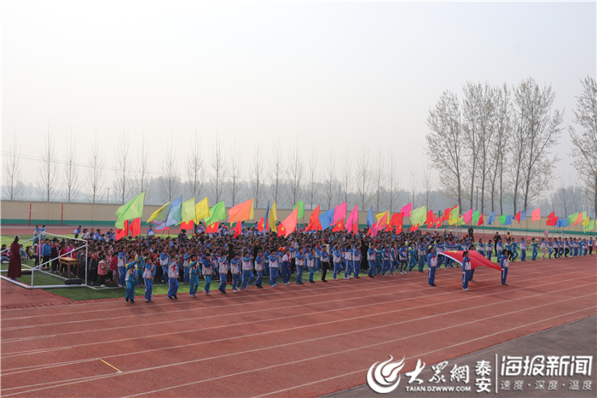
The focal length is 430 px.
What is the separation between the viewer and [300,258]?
65.9 feet

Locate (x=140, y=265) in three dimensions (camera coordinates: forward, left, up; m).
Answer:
(15.47, 5.64, -2.36)

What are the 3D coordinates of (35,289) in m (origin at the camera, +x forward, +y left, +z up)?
(16.19, 9.82, -3.39)

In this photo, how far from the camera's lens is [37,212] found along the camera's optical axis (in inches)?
1767

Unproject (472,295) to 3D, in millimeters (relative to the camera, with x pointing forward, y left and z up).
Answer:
(18656, -7465, -4127)

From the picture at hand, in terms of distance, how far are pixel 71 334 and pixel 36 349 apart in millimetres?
1250

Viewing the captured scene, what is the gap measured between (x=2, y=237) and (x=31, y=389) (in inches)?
1273

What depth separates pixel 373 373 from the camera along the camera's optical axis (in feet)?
29.3

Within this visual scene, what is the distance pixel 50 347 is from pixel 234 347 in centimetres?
420

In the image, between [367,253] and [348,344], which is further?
[367,253]

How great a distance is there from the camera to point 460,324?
44.0ft

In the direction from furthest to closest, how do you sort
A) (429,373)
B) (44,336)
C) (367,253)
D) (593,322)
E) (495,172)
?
(495,172) > (367,253) > (593,322) > (44,336) > (429,373)

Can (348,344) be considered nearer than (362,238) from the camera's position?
Yes

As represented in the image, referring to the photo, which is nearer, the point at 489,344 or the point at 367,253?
the point at 489,344

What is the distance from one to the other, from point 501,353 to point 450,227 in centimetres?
5500

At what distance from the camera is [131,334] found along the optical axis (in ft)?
36.7

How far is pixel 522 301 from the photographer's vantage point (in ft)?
57.0

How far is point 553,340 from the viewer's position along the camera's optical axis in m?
11.7

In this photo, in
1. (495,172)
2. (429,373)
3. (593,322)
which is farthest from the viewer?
(495,172)

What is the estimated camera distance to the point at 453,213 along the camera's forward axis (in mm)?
35375

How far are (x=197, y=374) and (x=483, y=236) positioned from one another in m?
49.8

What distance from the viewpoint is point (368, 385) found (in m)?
8.35

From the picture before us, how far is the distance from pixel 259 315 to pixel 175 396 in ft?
20.1
